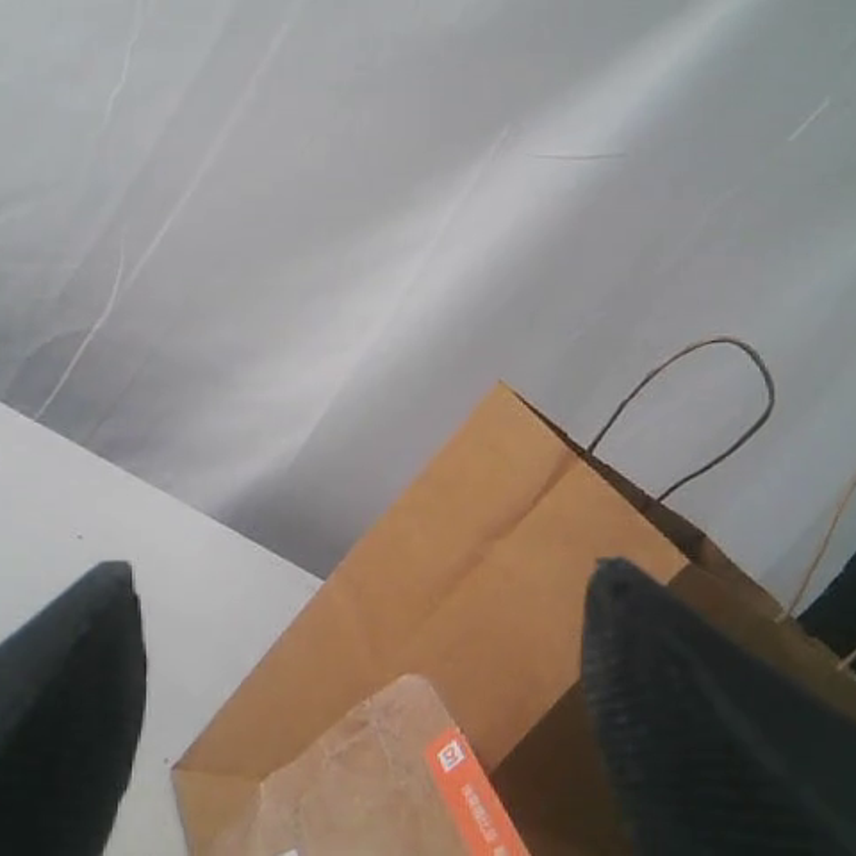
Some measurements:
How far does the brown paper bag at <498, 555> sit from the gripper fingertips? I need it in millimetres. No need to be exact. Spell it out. two hundred fifty-seven millimetres
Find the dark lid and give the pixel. dark lid not visible
